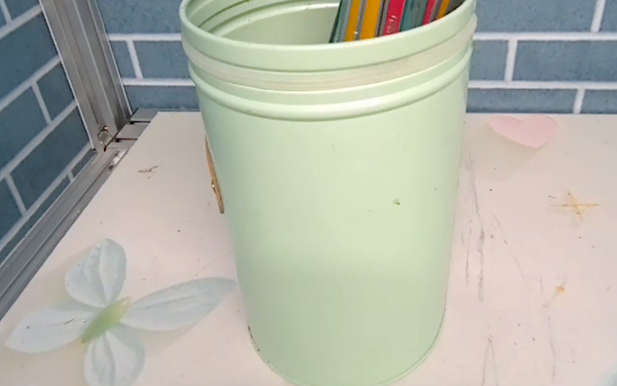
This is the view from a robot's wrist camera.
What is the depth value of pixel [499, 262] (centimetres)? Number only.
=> 30.4
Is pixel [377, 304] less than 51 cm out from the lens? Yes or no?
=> Yes.
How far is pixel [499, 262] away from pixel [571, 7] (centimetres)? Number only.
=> 23.6
